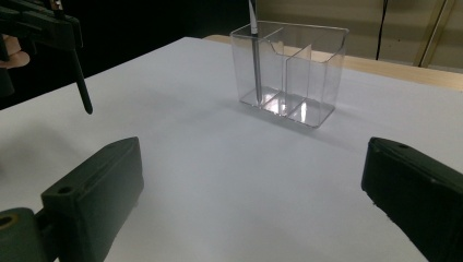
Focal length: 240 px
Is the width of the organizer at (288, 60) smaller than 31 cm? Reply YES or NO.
YES.

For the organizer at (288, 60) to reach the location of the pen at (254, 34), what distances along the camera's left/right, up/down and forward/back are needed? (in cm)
3.4 cm left, 3.8 cm up, 2.5 cm forward.

